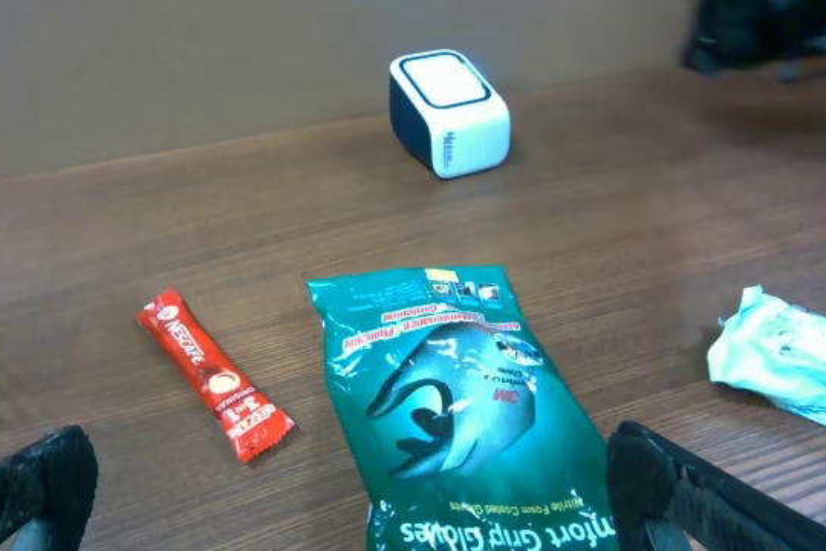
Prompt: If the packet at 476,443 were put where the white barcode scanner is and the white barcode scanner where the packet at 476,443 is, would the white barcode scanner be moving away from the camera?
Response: No.

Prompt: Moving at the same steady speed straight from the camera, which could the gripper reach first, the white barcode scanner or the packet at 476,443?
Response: The packet.

